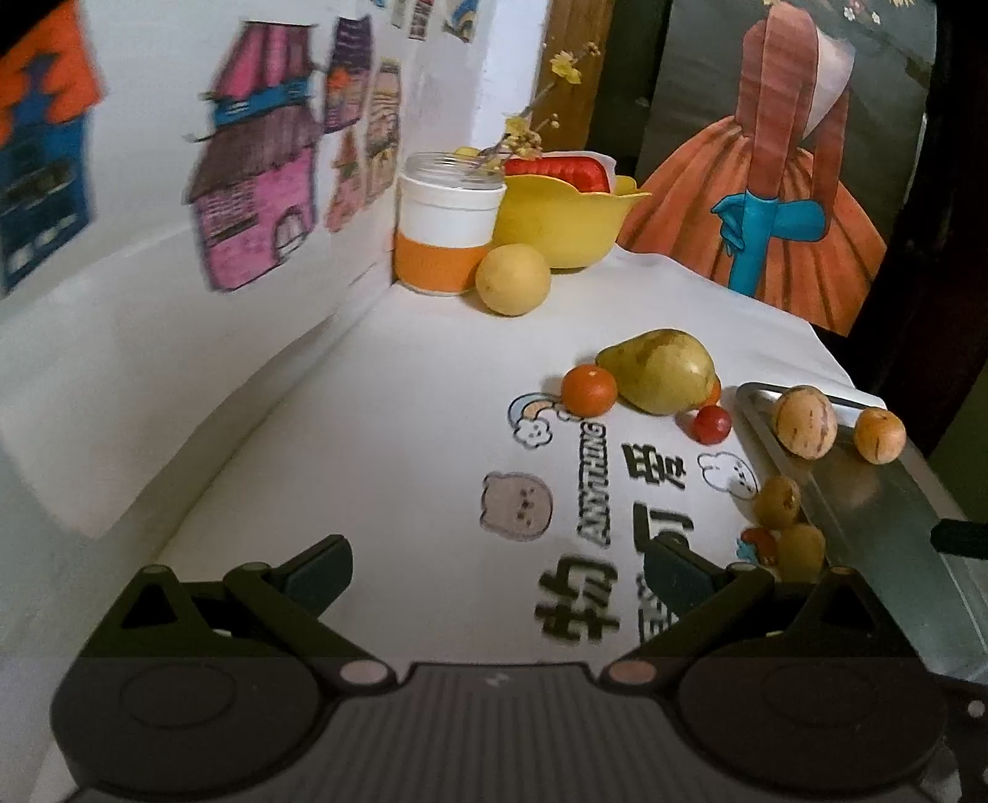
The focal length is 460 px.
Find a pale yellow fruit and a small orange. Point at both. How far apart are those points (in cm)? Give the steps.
Pale yellow fruit: pixel (512, 274), depth: about 32.1 cm
Small orange: pixel (588, 386), depth: about 25.1 cm
Difference across the image: about 9.7 cm
Depth difference = 32.1 - 25.1 = 7.0 cm
Straight-line distance = sqrt(difference across the image^2 + depth difference^2) = sqrt(9.7^2 + 7.0^2) = 12.0 cm
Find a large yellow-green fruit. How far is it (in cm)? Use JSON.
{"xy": [664, 369], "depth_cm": 24.6}
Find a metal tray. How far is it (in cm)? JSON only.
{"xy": [872, 514], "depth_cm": 22.8}
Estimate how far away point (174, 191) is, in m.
0.109
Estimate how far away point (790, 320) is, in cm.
50.6
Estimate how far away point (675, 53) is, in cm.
53.4
